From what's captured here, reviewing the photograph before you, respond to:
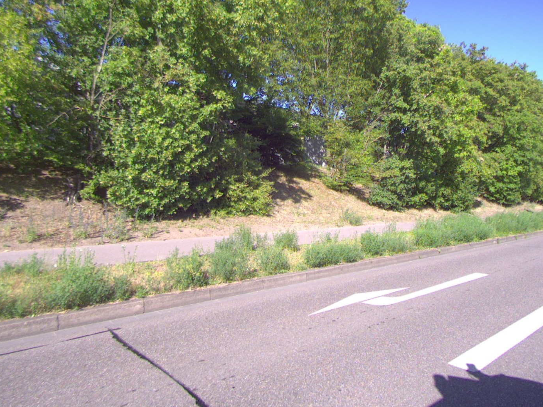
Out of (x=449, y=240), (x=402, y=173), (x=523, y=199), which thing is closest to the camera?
(x=449, y=240)

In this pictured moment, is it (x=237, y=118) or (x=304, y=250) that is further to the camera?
(x=237, y=118)

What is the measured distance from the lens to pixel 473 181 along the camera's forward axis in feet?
71.8

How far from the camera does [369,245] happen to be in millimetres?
8682

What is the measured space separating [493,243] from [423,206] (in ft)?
27.8

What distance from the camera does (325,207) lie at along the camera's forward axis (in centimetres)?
1596

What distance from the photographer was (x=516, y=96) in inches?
1160

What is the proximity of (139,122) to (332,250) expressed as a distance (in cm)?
659

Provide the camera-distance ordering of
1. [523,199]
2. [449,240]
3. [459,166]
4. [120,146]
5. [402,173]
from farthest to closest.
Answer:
[523,199], [459,166], [402,173], [449,240], [120,146]

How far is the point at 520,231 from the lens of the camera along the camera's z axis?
14.7 m

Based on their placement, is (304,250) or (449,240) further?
(449,240)

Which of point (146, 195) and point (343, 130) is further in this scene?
point (343, 130)

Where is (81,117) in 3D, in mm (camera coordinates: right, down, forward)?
(-5061, -2208, 10252)

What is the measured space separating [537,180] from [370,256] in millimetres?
31091

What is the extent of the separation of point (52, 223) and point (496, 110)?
1247 inches

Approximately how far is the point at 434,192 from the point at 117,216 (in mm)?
16973

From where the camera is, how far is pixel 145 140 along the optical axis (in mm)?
9941

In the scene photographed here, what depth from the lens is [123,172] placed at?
9.84 meters

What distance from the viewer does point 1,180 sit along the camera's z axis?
32.8 feet

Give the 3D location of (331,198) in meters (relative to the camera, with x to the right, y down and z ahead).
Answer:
(2.63, -0.21, 17.18)

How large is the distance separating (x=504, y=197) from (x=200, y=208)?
85.3 ft

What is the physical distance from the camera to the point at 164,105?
9.98 meters

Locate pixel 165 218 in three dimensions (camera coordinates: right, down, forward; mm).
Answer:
(-2991, 396, 10903)
